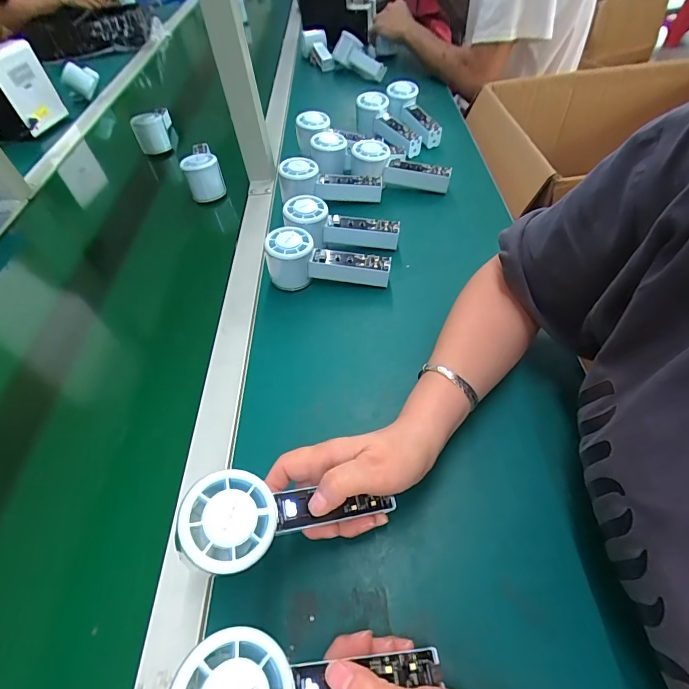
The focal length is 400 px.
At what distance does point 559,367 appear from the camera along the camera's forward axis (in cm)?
40.2

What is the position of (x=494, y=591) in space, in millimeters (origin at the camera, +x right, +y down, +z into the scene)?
(112, 184, 299)

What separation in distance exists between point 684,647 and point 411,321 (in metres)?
0.35

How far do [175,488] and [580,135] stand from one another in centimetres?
129.9

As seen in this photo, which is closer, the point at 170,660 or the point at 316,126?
the point at 170,660

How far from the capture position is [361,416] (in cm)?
40.3

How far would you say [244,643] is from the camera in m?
0.20

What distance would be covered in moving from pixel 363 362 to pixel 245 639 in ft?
0.93

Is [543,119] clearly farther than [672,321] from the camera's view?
Yes

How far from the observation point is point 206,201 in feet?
2.14

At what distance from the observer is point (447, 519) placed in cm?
33.5

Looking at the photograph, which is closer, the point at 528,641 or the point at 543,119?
the point at 528,641

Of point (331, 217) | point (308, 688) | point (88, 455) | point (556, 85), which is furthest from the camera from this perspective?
point (88, 455)

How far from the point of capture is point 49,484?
3.237 feet

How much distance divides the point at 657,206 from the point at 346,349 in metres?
0.30

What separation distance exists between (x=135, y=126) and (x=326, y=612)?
0.82 meters

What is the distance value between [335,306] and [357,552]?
10.92 inches

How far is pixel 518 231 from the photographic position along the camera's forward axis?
1.201ft

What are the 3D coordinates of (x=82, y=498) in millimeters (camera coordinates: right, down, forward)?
(-654, 384, 1000)

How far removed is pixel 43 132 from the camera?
798mm

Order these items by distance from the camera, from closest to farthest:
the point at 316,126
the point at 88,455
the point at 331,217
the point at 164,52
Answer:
the point at 331,217 → the point at 316,126 → the point at 88,455 → the point at 164,52

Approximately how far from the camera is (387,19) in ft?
3.47

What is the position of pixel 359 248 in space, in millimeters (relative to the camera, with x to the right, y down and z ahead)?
(21, -132, 550)
